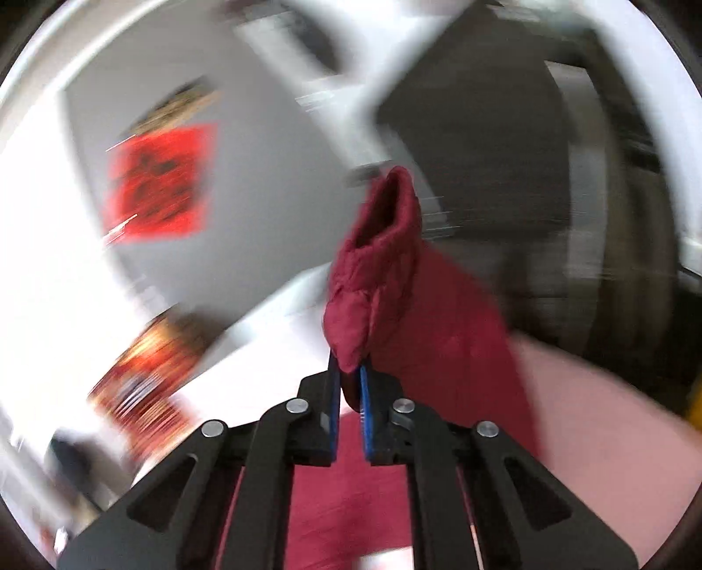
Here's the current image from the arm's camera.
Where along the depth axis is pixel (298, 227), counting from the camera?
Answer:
74.9 centimeters
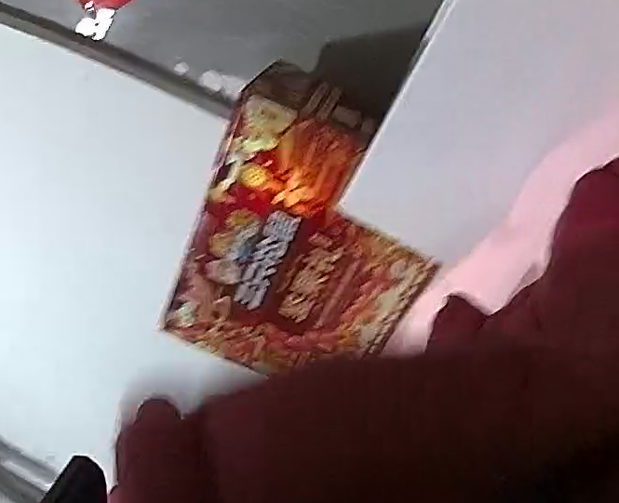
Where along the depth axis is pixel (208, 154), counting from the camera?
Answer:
89.6 centimeters
